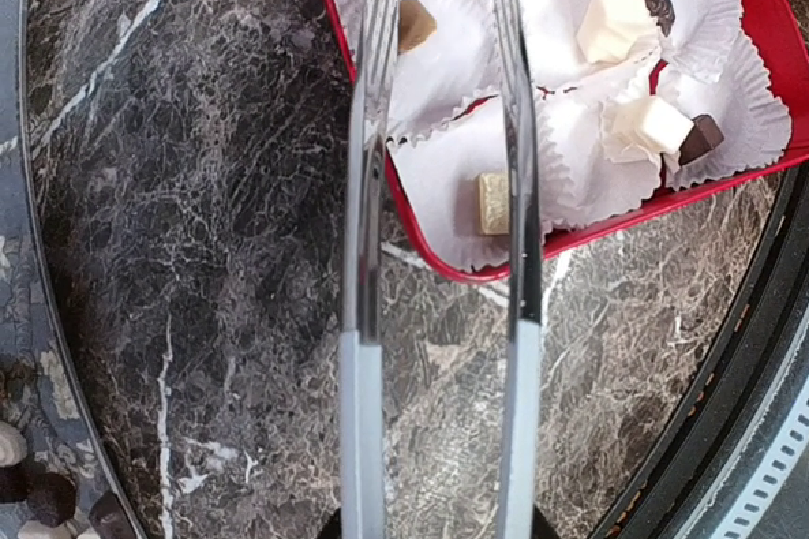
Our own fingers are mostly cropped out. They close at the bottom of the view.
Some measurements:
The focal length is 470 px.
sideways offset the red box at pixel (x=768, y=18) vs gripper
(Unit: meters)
right 0.148
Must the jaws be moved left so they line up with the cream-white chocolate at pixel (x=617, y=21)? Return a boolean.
False
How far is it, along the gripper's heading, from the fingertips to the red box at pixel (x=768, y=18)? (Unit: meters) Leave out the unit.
0.117
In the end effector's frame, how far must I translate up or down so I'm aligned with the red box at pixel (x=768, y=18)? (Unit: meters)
up 0.131
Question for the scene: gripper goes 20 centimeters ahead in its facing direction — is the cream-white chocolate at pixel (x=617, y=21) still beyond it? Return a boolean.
False
